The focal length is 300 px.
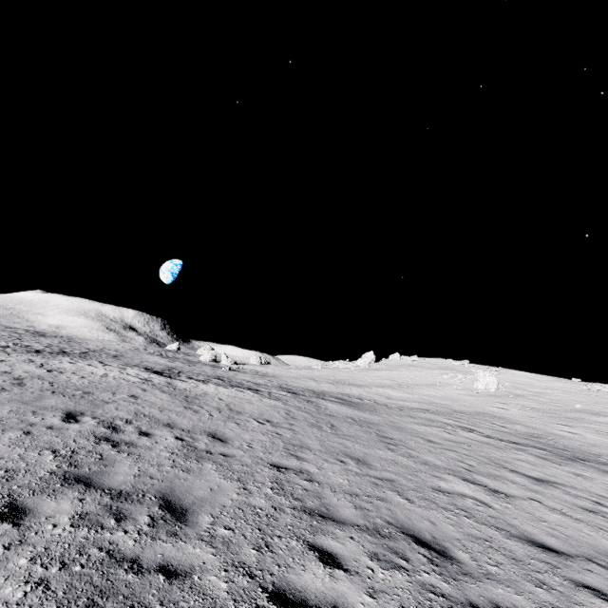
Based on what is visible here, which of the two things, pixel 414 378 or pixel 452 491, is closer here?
pixel 452 491

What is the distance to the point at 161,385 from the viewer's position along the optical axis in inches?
645

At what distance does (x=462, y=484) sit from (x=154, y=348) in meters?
65.6

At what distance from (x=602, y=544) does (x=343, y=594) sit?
6.36 m

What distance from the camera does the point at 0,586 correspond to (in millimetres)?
2822

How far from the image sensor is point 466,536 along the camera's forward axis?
18.1 ft

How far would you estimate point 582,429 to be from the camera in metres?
21.9

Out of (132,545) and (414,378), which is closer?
(132,545)

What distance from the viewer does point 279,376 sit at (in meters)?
42.1

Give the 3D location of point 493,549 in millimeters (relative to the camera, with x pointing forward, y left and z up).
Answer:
(5219, -3254, -4216)

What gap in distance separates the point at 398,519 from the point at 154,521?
4256 mm

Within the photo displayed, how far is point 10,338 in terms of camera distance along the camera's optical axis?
101ft

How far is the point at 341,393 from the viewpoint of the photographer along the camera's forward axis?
28.7 metres

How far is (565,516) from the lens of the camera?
7324 mm

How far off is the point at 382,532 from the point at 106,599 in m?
4.04

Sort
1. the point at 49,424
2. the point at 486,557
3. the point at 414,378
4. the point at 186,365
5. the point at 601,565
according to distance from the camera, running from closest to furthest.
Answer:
the point at 486,557 → the point at 601,565 → the point at 49,424 → the point at 186,365 → the point at 414,378

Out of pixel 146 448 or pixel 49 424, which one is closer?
pixel 146 448

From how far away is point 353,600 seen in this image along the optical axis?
11.4 ft

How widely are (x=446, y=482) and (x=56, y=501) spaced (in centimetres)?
875

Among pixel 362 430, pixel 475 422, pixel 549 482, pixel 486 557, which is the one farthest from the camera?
pixel 475 422

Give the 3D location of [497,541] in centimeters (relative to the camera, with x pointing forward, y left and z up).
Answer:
(555, -353, -433)

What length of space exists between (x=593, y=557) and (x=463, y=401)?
27859 millimetres

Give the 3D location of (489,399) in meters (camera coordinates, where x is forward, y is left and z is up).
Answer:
(32.47, -19.84, -10.20)
